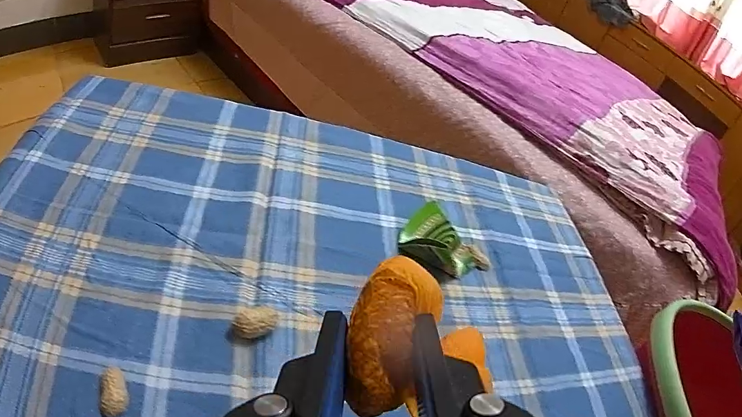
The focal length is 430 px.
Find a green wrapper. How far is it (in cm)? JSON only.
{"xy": [430, 240], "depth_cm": 31.0}
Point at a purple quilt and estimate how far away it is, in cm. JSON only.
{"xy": [479, 41], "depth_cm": 108.5}
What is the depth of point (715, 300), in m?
0.630
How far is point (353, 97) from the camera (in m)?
1.030
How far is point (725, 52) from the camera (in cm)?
221.3
